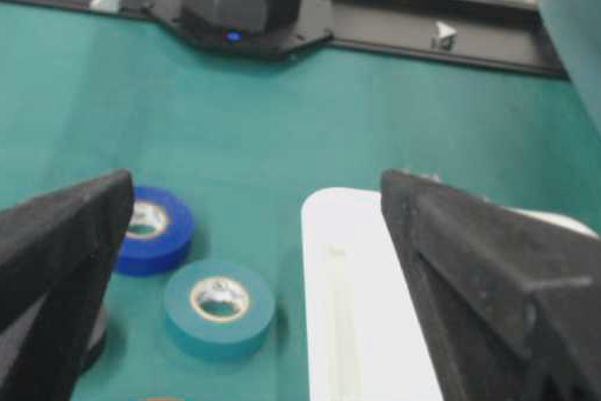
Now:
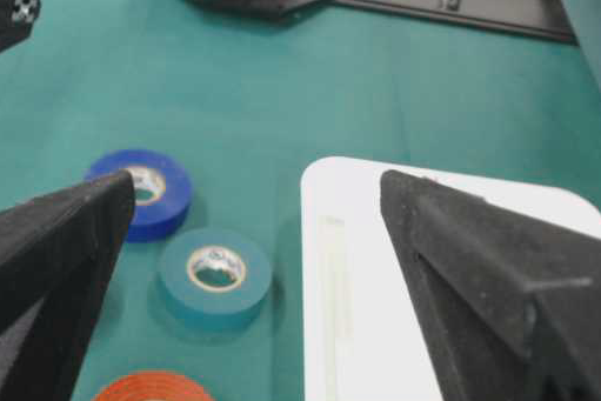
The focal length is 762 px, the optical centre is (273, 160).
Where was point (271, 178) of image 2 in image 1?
[271, 211]
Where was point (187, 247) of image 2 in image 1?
[190, 279]
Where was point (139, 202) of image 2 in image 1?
[142, 236]
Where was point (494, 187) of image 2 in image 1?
hidden
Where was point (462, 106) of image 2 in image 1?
[458, 140]
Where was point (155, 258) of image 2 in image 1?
[158, 290]
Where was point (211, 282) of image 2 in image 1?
[214, 313]
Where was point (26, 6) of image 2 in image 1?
moved
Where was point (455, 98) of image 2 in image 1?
[451, 132]
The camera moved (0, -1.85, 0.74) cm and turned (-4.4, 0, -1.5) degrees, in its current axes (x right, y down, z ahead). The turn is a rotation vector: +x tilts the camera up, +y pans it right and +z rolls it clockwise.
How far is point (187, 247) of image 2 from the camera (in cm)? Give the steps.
Match in image 1: (190, 279)
Lens distortion: small
Corrected for the turn = (190, 279) rotated by (4.4, 0, 1.5) degrees = (188, 217)
Shift in y = 217 − 247 = -30 px
Pixels from centre = 217 − 160 = 57 px
Depth = (focal length × move down − pixels from centre × move ahead) / shift = (762 × (-1.85) − 57 × 0.74) / (-30) = (-1409.7 − 42.18) / (-30) = -1451.88 / (-30) = 48.4 cm
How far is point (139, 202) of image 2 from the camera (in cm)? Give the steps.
Match in image 1: (142, 236)
Lens distortion: small
Corrected for the turn = (142, 236) rotated by (4.4, 0, 1.5) degrees = (141, 174)
Shift in y = 174 − 202 = -28 px
Pixels from centre = 174 − 160 = 14 px
Depth = (focal length × move down − pixels from centre × move ahead) / shift = (762 × (-1.85) − 14 × 0.74) / (-28) = (-1409.7 − 10.36) / (-28) = -1420.06 / (-28) = 50.7 cm
